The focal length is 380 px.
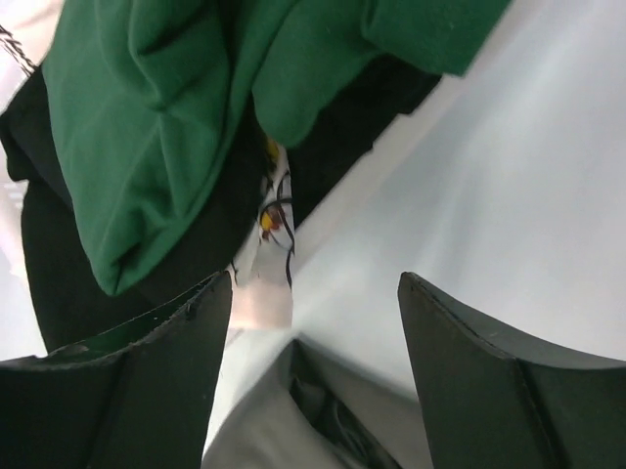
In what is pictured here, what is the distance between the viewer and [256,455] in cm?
23.1

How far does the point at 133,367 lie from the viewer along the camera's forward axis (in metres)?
0.071

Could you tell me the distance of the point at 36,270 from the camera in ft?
0.731

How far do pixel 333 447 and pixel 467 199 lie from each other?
0.564 ft

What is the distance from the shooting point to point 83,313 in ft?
0.664

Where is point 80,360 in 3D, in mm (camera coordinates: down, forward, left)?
(22, 68, 42)

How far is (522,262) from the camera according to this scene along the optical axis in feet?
0.742

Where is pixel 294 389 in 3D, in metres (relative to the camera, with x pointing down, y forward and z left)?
(0.100, 0.249, 0.015)

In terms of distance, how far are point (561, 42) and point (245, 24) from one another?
0.664ft

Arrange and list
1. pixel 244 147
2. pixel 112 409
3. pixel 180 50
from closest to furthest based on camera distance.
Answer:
1. pixel 112 409
2. pixel 180 50
3. pixel 244 147

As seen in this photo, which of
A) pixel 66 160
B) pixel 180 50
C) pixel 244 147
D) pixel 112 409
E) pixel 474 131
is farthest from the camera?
pixel 474 131

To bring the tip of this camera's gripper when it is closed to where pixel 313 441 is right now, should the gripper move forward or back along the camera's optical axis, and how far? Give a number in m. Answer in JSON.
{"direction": "forward", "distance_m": 0.072}

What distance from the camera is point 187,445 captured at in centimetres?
10.0

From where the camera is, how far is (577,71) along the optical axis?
0.216 m

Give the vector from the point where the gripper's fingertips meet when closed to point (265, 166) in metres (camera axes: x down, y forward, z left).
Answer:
(-0.046, 0.008, 0.020)

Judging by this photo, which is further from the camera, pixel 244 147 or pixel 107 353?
pixel 244 147

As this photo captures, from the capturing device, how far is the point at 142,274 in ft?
0.531

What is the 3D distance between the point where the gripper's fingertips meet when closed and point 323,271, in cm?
12.8

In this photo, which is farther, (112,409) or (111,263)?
(111,263)

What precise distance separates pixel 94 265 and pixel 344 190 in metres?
0.107

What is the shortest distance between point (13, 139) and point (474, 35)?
0.264 m

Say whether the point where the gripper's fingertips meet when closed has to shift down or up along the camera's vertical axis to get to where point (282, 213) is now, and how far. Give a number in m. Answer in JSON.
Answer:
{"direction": "up", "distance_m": 0.027}

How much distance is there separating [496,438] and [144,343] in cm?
7.2

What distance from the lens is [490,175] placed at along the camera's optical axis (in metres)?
0.233

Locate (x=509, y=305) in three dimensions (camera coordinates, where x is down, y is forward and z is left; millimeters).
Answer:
(41, 229, -115)

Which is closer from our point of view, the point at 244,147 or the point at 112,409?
the point at 112,409

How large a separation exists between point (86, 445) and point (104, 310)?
15.5cm
